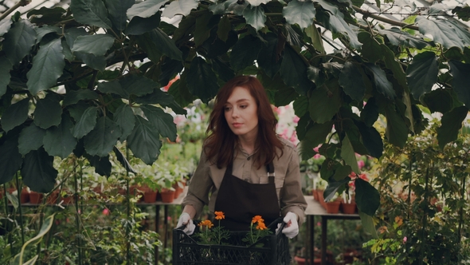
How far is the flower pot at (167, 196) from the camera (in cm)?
419.5
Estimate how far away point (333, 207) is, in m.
3.912
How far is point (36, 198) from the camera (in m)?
4.270
